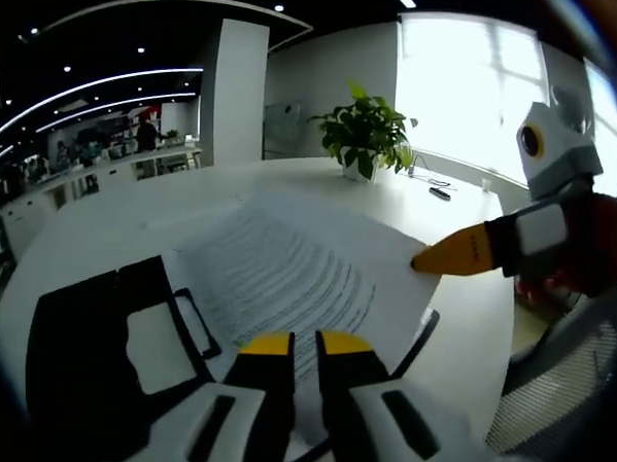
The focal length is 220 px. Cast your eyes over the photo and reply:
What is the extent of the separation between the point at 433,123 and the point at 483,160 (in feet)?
2.105

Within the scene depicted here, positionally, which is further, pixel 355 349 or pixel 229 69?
pixel 229 69

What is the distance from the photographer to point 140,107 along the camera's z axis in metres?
4.084

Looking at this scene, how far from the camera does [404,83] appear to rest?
182.4cm

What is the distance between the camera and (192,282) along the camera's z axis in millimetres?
219

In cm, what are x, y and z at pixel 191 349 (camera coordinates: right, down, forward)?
(-10.3, 10.4, 14.9)

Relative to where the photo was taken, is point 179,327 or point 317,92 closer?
point 179,327

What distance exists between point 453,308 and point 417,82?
2471 mm

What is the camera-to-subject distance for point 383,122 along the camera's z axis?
670 millimetres

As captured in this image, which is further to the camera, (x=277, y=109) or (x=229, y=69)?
(x=277, y=109)

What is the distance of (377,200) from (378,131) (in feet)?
0.818

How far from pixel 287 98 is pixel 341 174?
2.950 meters

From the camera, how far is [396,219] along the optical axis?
0.469m

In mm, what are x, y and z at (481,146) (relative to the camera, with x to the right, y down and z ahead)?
(1664, -812, 1469)

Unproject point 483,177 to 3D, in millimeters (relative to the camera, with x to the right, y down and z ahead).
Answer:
(1676, -514, 1527)

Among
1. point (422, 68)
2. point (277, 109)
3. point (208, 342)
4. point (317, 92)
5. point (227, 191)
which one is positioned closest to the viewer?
point (208, 342)

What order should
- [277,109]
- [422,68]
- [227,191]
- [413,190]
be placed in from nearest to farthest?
[227,191], [413,190], [422,68], [277,109]

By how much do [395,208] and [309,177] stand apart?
362 millimetres

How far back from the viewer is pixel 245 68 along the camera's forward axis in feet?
7.048

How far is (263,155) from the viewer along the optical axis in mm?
3743

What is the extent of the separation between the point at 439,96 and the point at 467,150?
0.634 m

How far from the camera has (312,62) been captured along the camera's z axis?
257.4 cm

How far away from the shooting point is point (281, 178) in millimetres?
747
